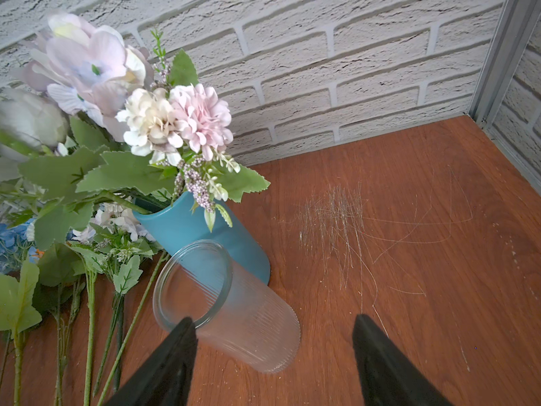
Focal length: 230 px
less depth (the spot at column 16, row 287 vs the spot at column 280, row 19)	the spot at column 280, row 19
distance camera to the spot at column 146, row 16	0.371 m
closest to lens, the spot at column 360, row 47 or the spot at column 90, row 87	the spot at column 90, row 87
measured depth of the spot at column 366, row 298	0.314 m
